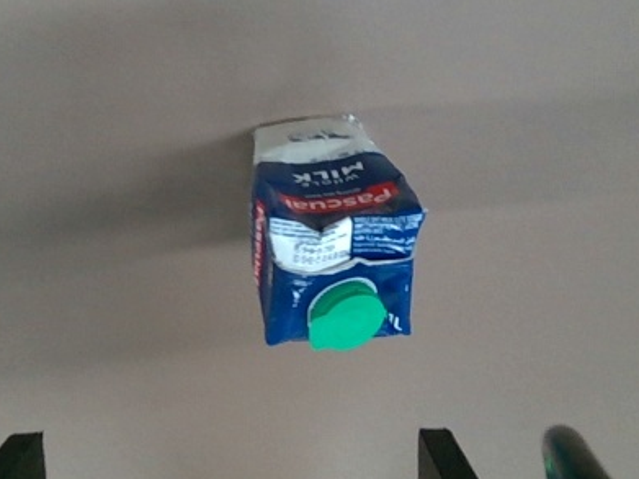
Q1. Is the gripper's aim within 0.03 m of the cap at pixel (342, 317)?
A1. Nope.

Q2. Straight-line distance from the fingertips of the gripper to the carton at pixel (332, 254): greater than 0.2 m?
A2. Nope.

